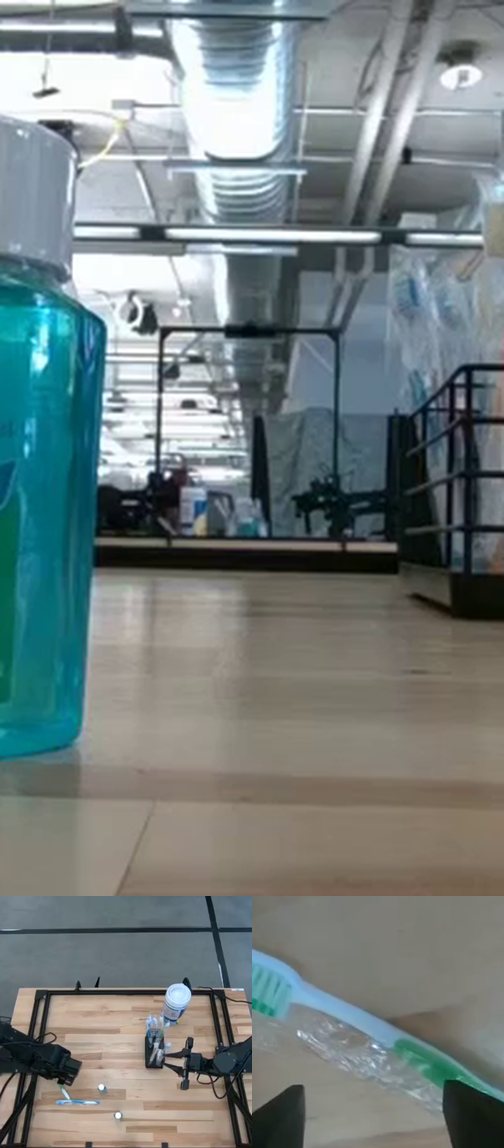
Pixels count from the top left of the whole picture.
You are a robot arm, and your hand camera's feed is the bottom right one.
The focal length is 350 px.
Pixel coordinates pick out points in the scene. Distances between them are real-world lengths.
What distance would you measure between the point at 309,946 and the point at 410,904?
31 mm

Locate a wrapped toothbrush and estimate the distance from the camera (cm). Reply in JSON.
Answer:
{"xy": [321, 1025], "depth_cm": 11.8}

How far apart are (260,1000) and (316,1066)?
4.0cm

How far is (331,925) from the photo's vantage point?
95mm

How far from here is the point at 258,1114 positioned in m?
0.07

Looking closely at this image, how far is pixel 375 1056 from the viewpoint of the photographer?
0.12 metres

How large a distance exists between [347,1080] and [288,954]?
5.5 cm

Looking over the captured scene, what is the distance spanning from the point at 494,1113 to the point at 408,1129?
7.5 centimetres

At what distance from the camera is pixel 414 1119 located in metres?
0.14

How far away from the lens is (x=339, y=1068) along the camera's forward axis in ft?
0.43

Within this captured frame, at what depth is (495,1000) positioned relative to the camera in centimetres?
10.4

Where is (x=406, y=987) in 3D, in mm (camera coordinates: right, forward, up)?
(8, 105, 10)

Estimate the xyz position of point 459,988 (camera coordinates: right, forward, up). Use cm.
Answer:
(2.3, 10.3, 1.0)

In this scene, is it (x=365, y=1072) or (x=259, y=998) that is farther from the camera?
(x=365, y=1072)

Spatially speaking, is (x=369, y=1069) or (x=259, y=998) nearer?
(x=259, y=998)

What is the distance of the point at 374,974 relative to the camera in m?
0.10

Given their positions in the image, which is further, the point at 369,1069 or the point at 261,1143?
the point at 369,1069

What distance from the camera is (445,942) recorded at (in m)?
0.10
